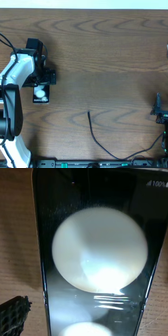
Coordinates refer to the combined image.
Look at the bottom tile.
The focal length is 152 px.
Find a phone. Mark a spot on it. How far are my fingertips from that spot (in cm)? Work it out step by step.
Where the fingertips would meet: at (99, 305), depth ≈ 9.5 cm
Phone: at (100, 252), depth ≈ 8.7 cm
Forward = object depth − fingertip depth = 8.7 − 9.5 = -0.8 cm
Right of the fingertips ≈ 0.0 cm
Down from the fingertips ≈ -3.4 cm
Straight-line distance = √(forward² + right² + down²) = √((-0.8)² + 0.0² + (-3.4)²) = 3.5 cm
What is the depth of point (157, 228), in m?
0.082
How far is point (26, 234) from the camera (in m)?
0.091
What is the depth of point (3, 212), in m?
0.085
